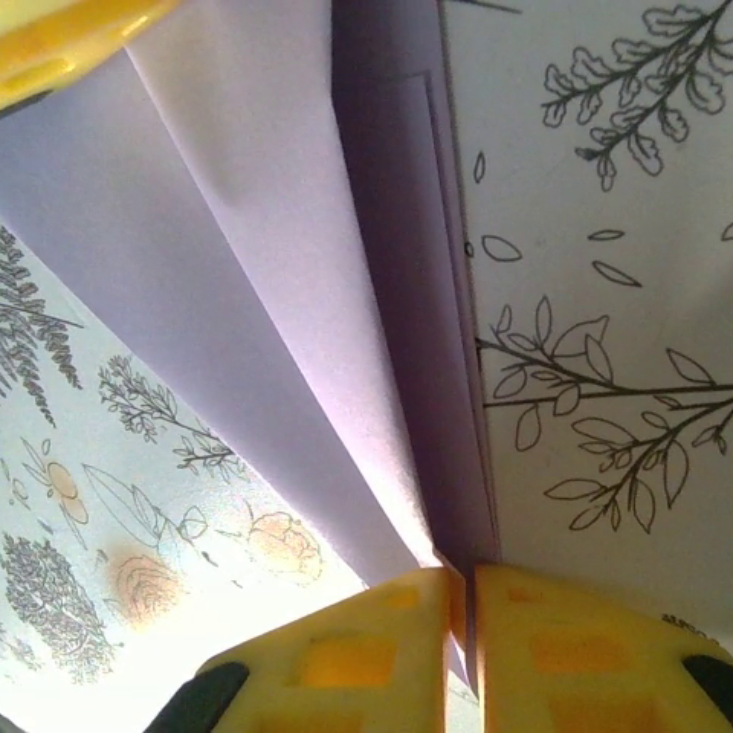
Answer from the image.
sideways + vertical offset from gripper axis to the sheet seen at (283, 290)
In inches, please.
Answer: Left by 1.1 inches, then up by 1.7 inches
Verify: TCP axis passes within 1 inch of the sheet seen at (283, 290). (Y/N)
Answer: N
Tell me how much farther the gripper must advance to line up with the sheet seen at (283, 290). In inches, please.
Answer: Around 0.6 inches
